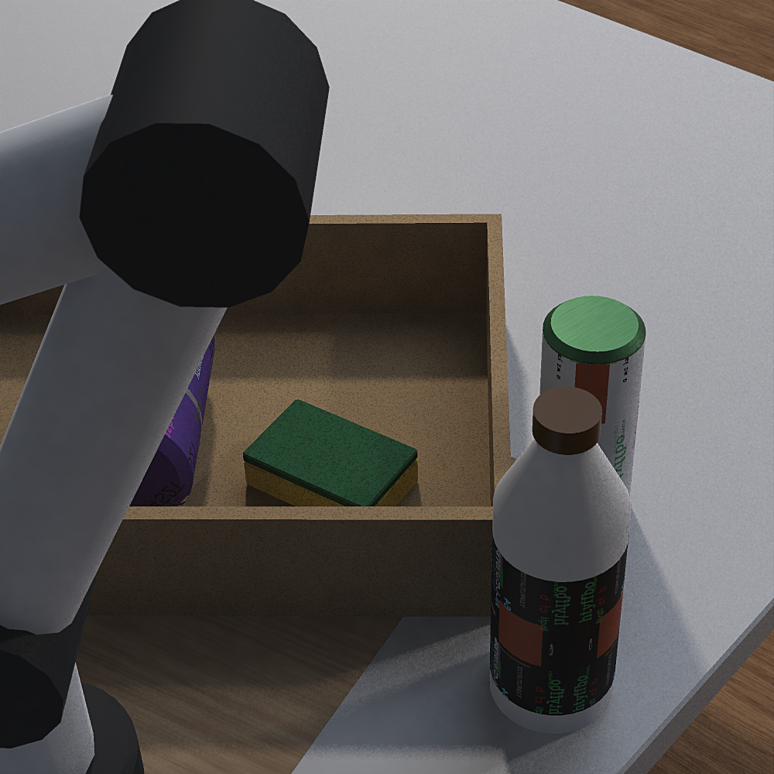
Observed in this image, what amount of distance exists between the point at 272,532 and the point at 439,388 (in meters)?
0.21

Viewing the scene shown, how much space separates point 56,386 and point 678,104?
767mm

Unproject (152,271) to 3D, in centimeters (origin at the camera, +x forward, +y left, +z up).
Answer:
(52.9, 7.6, 3.7)

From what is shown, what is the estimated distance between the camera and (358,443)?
36.92 inches

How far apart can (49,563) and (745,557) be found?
41.9 centimetres

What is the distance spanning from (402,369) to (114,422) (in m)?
0.45

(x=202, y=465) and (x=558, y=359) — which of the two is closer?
(x=558, y=359)

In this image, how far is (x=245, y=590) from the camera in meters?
0.87

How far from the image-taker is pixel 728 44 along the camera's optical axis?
8.146 ft

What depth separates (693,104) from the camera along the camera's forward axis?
1243 mm

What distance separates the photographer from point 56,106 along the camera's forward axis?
126.8 centimetres

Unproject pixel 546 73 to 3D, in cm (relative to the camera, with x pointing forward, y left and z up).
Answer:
(128.2, -12.4, 24.4)

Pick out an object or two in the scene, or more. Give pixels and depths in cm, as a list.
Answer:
- sponge (329, 461): 92.7 cm

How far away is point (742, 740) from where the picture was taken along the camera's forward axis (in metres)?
1.55

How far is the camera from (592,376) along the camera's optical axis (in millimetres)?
837

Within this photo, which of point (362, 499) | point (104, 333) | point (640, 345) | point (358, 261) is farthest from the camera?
point (358, 261)

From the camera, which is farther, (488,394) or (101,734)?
(488,394)

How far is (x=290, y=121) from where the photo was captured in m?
0.52
